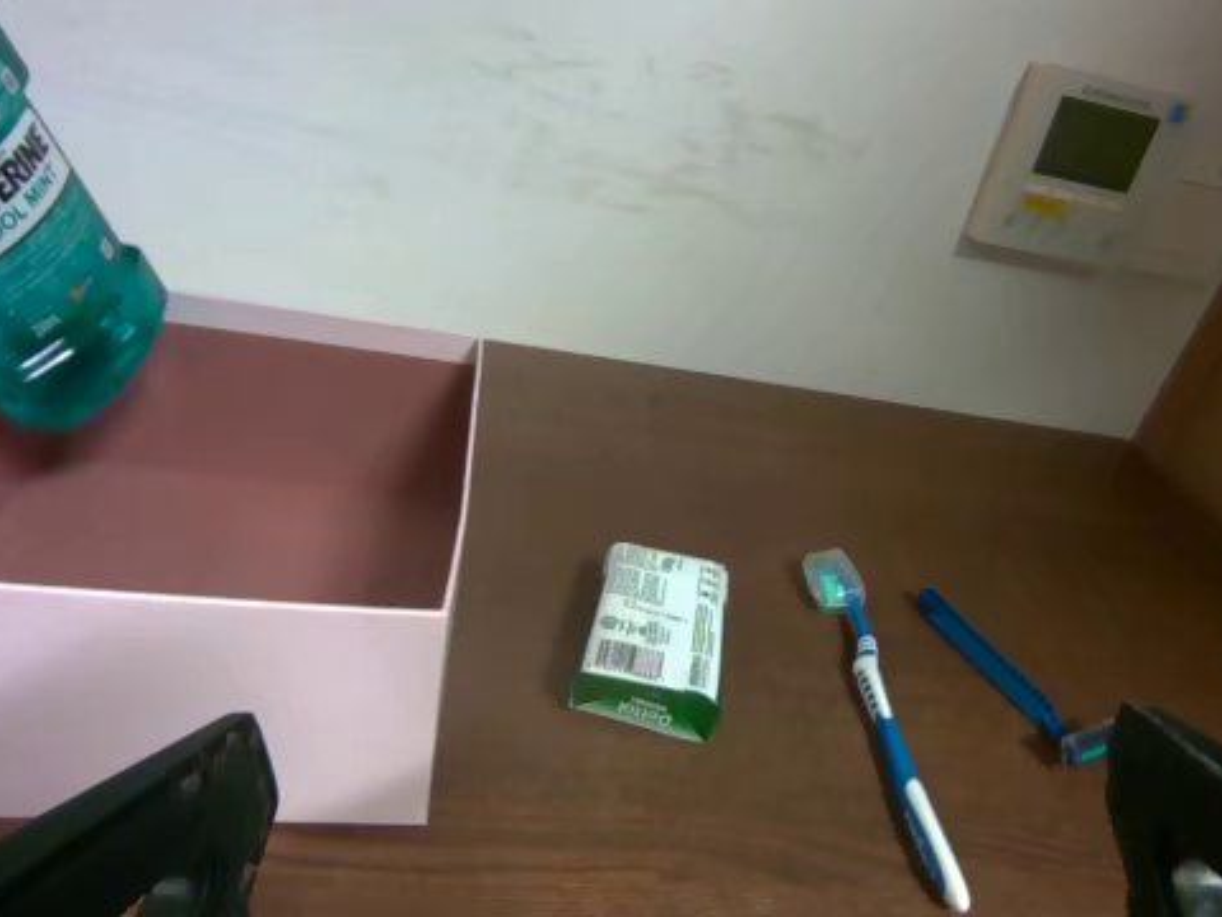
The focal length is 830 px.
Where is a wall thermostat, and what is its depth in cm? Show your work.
Location: (1078, 179)
Endpoints: (1058, 259), (1103, 81)
Span in pixels = √((1103 - 1058)² + (259 - 81)²) = 184 px
Physical span ≈ 12.4 cm
Distance from the camera = focal length · physical span / span in pixels = 830 · 12.4 / 184 = 55.9 cm
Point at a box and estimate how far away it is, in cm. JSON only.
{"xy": [174, 569], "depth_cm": 34.1}
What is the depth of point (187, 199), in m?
0.542
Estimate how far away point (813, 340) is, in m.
0.645
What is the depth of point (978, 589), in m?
0.465
